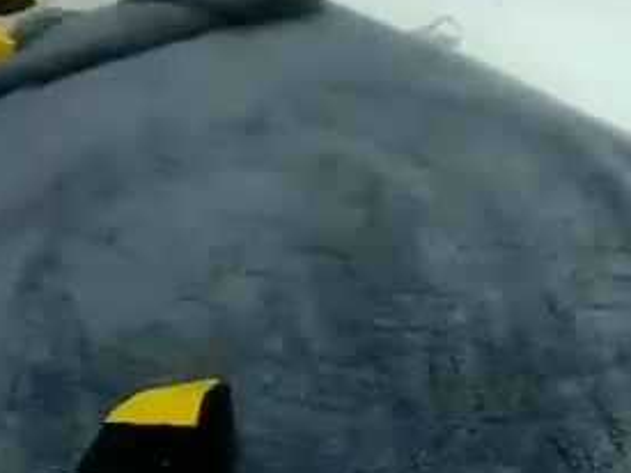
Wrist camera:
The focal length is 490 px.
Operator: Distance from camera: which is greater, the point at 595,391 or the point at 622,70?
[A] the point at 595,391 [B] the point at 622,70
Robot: [B]
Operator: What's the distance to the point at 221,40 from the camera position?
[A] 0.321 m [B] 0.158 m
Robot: [A]
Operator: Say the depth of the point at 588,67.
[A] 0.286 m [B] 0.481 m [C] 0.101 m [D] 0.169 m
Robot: [A]
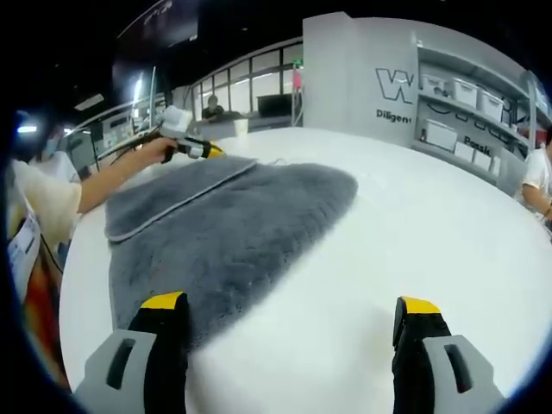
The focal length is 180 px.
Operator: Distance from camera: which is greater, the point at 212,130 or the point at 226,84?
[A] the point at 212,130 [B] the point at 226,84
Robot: [B]
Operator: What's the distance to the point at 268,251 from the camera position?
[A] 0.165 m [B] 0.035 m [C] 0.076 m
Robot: [A]
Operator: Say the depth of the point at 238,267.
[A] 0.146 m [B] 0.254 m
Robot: [A]
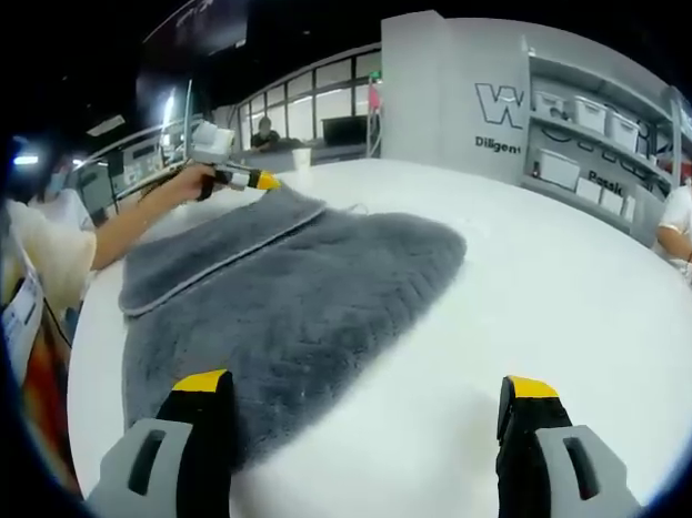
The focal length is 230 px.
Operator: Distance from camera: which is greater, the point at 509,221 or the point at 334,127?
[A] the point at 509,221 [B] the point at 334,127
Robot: [B]
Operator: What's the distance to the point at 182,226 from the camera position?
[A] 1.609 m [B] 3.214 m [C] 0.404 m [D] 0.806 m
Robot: [C]
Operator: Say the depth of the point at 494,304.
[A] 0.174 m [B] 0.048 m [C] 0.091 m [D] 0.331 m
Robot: [A]
